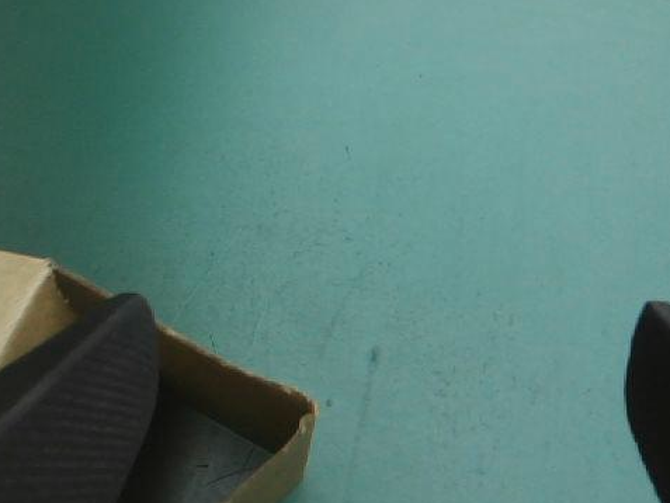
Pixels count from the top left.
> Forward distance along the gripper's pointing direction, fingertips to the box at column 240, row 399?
174 mm
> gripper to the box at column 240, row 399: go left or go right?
left
